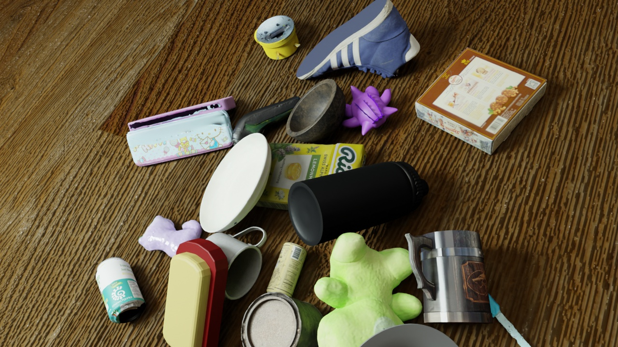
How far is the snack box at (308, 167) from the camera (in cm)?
73.2
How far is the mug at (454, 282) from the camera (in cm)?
54.7
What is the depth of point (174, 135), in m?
0.835
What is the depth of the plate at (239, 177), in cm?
73.3
